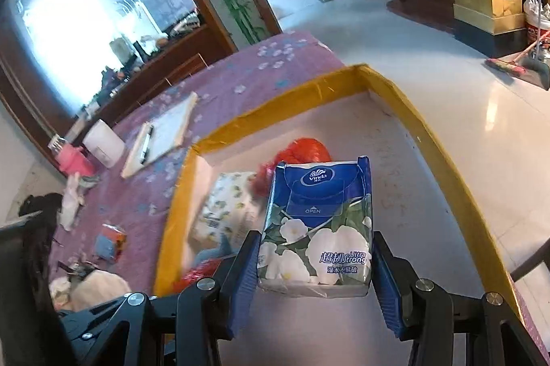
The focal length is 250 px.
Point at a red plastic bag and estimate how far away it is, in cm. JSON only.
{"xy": [304, 150], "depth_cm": 20.3}
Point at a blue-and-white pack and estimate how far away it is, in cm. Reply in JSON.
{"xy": [315, 250], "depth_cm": 10.3}
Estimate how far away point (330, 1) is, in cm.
358.1
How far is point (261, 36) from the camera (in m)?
1.189
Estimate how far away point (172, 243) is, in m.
0.200
